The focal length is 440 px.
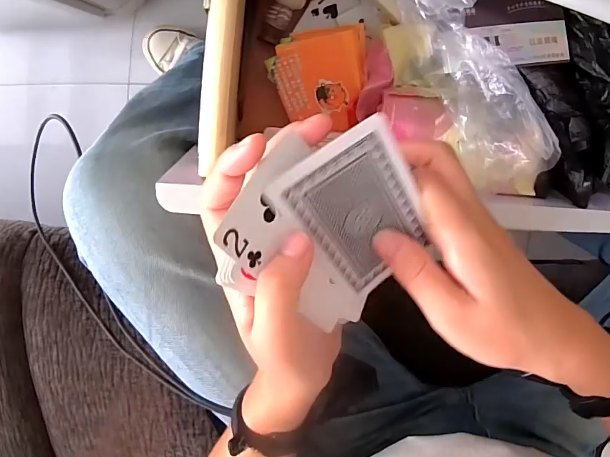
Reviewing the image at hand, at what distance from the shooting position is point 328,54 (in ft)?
0.952

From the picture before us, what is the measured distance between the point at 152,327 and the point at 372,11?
11.34 inches

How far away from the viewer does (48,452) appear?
0.413 meters

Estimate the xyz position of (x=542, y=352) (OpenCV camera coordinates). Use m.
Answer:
(0.113, 0.061, 0.183)

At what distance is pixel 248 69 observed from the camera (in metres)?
0.314

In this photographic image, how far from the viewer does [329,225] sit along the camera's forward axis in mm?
195

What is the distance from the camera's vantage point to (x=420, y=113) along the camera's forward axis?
0.925ft

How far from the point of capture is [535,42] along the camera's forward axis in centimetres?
26.8

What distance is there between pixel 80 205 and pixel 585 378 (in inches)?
13.10

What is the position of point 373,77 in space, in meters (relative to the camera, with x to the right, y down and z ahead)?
(0.050, -0.111, 0.308)

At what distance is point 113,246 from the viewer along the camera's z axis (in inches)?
11.03

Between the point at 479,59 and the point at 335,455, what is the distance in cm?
34.6

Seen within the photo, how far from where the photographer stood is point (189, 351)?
313 millimetres

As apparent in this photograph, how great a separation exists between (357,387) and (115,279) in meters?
0.185

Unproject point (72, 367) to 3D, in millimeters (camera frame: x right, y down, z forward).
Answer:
(-234, 145, 388)

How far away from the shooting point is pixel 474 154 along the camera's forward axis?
0.883 feet
